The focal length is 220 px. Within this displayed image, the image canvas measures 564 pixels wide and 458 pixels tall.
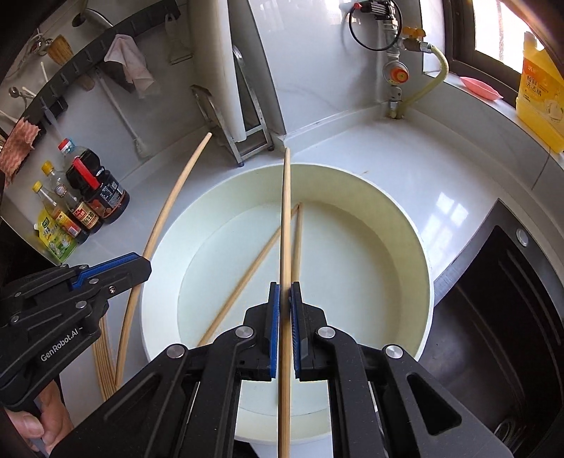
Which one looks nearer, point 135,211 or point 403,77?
point 403,77

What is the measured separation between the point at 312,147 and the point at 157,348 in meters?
0.415

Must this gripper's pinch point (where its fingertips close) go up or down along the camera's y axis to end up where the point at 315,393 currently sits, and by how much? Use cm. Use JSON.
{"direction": "down", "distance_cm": 10.6}

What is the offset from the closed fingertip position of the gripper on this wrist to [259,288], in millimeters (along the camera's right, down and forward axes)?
(-28, 17, 107)

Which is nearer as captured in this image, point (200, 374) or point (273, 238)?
point (200, 374)

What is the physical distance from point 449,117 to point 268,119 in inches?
15.22

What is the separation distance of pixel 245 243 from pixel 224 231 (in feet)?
0.136

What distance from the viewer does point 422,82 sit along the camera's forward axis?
0.985 feet

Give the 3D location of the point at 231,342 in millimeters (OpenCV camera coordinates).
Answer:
(-19, 38, 72)

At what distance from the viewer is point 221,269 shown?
0.857ft

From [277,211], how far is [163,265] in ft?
0.540

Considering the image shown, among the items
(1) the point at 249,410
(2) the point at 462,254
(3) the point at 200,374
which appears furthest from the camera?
(2) the point at 462,254

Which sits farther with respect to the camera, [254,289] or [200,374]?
[254,289]

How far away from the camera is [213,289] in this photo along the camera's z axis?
0.248 metres

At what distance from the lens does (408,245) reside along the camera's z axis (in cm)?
18.4

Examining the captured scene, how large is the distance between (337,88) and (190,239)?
0.381 meters

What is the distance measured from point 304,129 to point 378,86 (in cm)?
23.1

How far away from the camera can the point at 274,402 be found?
16.6 cm

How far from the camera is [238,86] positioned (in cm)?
30.3

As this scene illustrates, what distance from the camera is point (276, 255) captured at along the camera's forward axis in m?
0.255

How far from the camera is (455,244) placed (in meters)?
0.232

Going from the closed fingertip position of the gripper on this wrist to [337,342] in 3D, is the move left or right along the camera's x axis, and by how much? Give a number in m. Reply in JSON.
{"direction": "right", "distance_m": 0.019}

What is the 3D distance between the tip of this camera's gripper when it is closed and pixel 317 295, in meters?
0.099

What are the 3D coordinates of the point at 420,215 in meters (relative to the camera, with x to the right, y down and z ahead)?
(0.199, -0.037, 0.270)

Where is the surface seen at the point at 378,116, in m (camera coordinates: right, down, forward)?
(0.225, -0.296, 0.420)

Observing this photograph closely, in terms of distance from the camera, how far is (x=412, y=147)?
0.351 meters

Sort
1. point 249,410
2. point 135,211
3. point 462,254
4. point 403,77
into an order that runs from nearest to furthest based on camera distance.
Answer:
point 249,410, point 462,254, point 403,77, point 135,211
